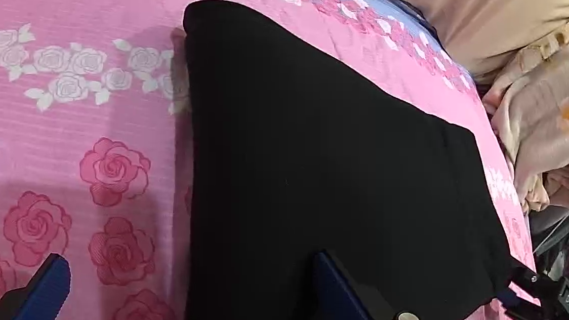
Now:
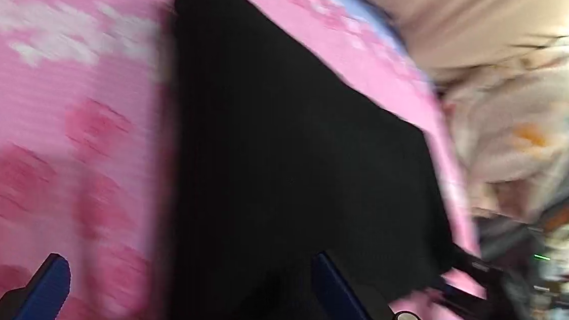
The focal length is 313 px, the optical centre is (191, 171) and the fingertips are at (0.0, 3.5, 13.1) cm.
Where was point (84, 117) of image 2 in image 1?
[99, 158]
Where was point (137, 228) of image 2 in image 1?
[157, 270]
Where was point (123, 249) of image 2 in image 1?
[144, 294]
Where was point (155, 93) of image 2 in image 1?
[171, 125]
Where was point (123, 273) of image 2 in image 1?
[145, 318]
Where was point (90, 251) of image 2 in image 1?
[110, 297]
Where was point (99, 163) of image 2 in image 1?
[116, 205]
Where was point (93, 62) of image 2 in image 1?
[108, 100]
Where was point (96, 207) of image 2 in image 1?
[115, 252]
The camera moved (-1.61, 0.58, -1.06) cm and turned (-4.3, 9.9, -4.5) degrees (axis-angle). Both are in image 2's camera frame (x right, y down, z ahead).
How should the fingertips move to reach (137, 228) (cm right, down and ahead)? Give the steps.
Same point in image 1: (157, 270)
Lens distortion: small
Without the rotation = (157, 270) rotated by (4.3, -9.9, 4.5) degrees = (95, 243)
Disparity in x = 95 - 137 = -42 px
Pixels from centre = 95 - 191 = -96 px
Depth = (focal length * move right - pixels from centre * move ahead) / disparity = (313 * (-1.61) - (-96) * (-1.06)) / (-42) = (-503.93 - 101.76) / (-42) = -605.69 / (-42) = 14.4 cm
Right of the camera = (x - centre x) * depth / focal length = (137 - 191) * 14.4 / 313 = -2.5 cm
Down from the camera = (y - centre y) * depth / focal length = (228 - 171) * 14.4 / 313 = 2.6 cm
From the fingertips = (right, down, depth) - fingertips = (-2.5, 2.6, 14.4) - (0.0, 3.5, 13.1) = (-2.5, -0.9, 1.3) cm
Between the fingers? no
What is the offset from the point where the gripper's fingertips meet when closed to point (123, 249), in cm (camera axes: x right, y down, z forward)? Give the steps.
Same point in image 1: (144, 294)
Lens distortion: small
Without the rotation = (144, 294) rotated by (4.3, -9.9, 4.5) degrees = (80, 266)
Disparity in x = 80 - 123 = -43 px
Pixels from centre = 80 - 191 = -111 px
Depth = (focal length * move right - pixels from centre * move ahead) / disparity = (313 * (-1.61) - (-111) * (-1.06)) / (-43) = (-503.93 - 117.66) / (-43) = -621.59 / (-43) = 14.5 cm
Right of the camera ≈ -3.3 cm
Down from the camera ≈ 3.8 cm
From the fingertips = (right, down, depth) - fingertips = (-3.3, 3.8, 14.5) - (0.0, 3.5, 13.1) = (-3.3, 0.3, 1.4) cm
Between the fingers? maybe
